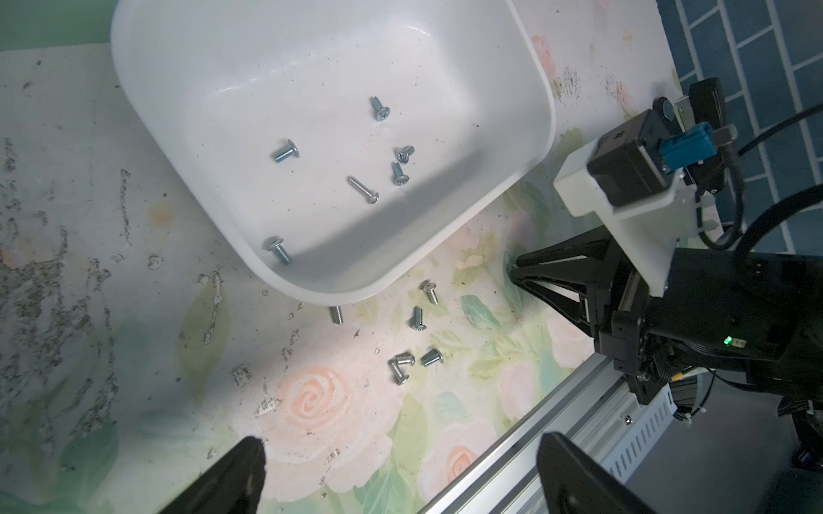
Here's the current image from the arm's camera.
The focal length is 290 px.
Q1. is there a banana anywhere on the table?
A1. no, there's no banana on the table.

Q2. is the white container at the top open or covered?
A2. open, no lid

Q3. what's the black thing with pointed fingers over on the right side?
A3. a robot gripper

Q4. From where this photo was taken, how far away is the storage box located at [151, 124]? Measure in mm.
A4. I'd estimate 116 millimetres.

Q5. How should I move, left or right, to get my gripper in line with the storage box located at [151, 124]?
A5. Left, I think.

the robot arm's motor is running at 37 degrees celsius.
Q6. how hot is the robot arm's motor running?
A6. 37 degrees celsius

